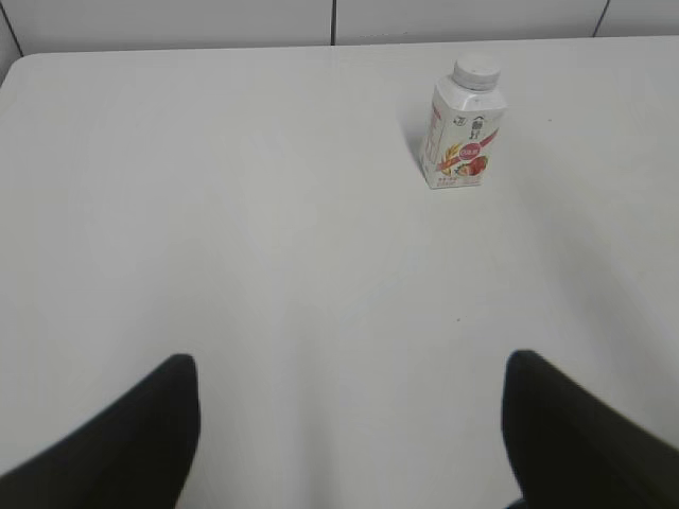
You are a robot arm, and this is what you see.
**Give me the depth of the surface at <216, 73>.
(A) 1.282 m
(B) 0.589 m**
(B)

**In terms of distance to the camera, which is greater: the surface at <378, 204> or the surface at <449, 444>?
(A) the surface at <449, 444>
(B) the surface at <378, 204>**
(B)

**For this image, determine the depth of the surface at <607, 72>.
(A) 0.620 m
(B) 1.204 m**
(A)

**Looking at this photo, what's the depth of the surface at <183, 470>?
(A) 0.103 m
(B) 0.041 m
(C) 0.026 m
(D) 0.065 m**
(A)

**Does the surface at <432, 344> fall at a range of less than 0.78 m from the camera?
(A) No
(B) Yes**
(B)

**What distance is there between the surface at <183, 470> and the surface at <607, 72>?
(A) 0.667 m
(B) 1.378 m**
(A)

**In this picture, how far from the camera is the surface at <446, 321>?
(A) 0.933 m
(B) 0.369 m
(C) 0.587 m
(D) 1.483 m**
(B)

